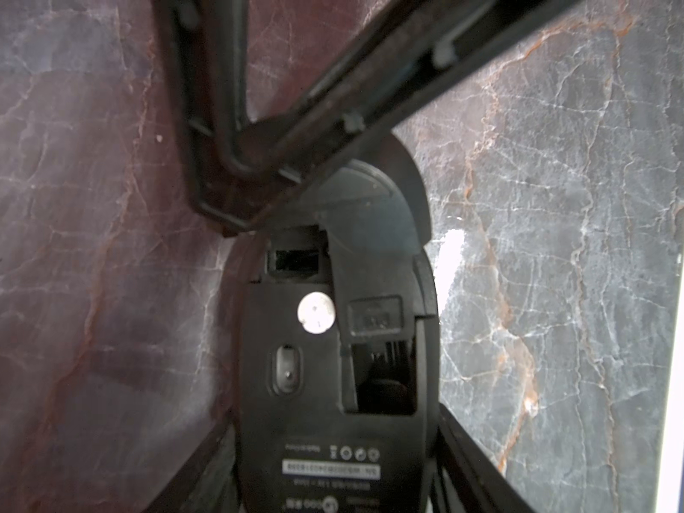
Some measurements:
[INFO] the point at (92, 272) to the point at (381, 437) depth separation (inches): 1.0
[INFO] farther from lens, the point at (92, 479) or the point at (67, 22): point at (67, 22)
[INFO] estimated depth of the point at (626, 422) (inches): 4.6
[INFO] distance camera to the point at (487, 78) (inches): 5.2
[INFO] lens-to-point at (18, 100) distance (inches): 4.1
